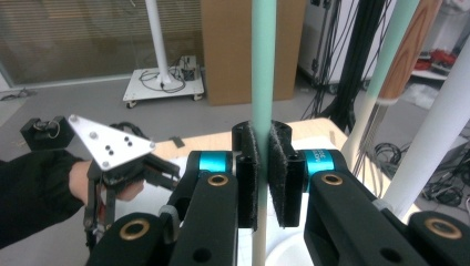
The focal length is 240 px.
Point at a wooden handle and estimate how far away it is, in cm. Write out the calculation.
Location: (405, 58)
Opposite edges: (400, 45), (419, 53)
Size in pixels = √((419 − 400)² + (53 − 45)²) = 21 px
Actual size ≈ 1.3 cm
Depth = focal length × actual size ÷ size in pixels = 240 × 1.3 ÷ 21 = 14.9 cm
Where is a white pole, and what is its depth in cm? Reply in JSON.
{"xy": [446, 120], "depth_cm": 13.8}
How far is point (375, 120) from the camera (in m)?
0.192
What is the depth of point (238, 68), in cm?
186.9
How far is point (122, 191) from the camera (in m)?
0.313
